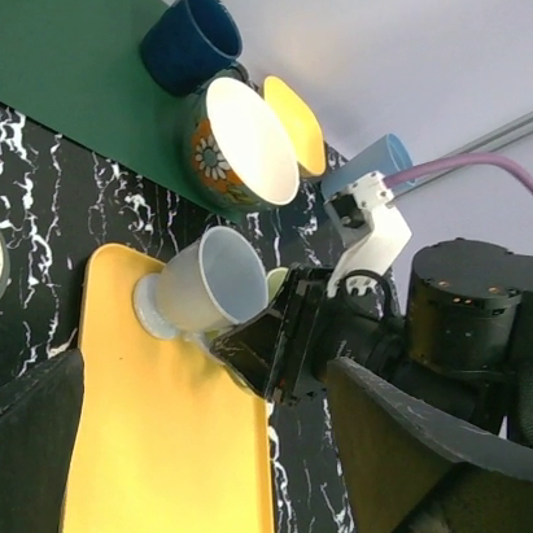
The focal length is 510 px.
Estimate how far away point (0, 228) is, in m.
0.39
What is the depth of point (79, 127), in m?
0.48
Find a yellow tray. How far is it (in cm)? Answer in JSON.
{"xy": [167, 529], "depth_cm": 40.5}
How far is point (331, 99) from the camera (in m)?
0.83
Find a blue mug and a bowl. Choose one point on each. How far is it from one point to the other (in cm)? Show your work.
Blue mug: at (193, 40), depth ≈ 53.4 cm
Bowl: at (243, 182), depth ≈ 51.1 cm
Gap in the image plane ≈ 16.5 cm
Depth gap = 53.4 - 51.1 = 2.3 cm
Total distance = √(gap in the image plane² + depth gap²) = √(16.5² + 2.3²) = 16.7 cm
